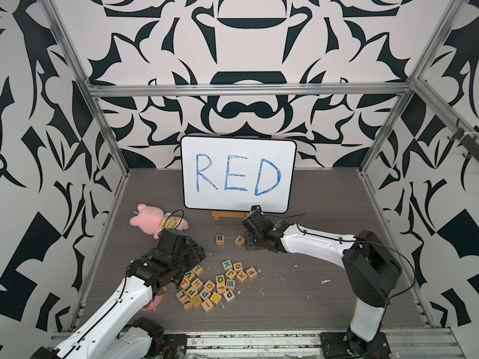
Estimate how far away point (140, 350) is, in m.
0.61
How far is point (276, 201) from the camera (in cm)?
98.8
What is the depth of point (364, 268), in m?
0.49
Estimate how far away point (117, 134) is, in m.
1.11
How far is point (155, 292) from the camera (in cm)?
56.6
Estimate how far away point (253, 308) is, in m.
0.83
